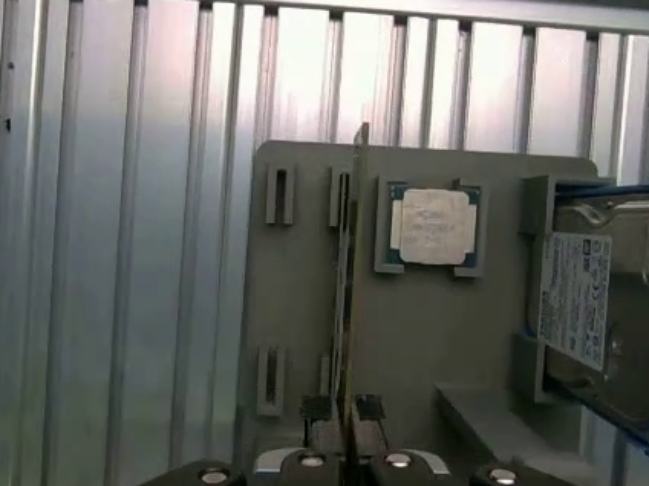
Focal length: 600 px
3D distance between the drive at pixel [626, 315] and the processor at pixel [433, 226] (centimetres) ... 12.0
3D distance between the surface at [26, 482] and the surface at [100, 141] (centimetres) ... 21.4
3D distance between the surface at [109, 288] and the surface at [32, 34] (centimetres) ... 16.2
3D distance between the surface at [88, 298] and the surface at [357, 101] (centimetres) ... 20.3
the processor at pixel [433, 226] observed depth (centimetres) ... 35.1
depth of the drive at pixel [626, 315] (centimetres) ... 25.8
